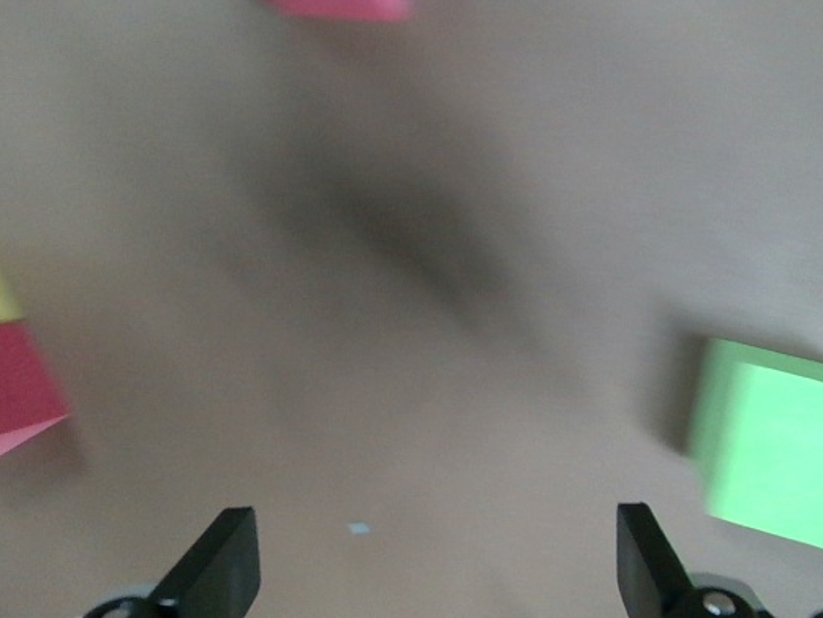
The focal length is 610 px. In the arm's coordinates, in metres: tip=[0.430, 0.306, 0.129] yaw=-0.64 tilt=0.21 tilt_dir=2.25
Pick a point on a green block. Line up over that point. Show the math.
Green block: pixel (811, 454)
Going straight down, the gripper lands at: (511, 396)
Error right in the picture ≈ 0.116 m
Error up in the picture ≈ -0.003 m
Picture right, in the arm's axes = (cos(yaw), sin(yaw)) = (cos(-0.64), sin(-0.64)) = (0.802, -0.597)
Picture up, in the arm's axes = (-sin(yaw), cos(yaw)) = (0.597, 0.802)
Move = error right · picture right + error up · picture up = 0.116 · (0.802, -0.597) + (-0.003) · (0.597, 0.802) = (0.091, -0.072) m
New position = tip + move = (0.430, 0.306) + (0.091, -0.072) = (0.521, 0.234) m
Distance to move = √(0.091² + (-0.072)²) = 0.116 m
Already lined up (within 0.02 m)? 0.116 ≥ 0.02, so no
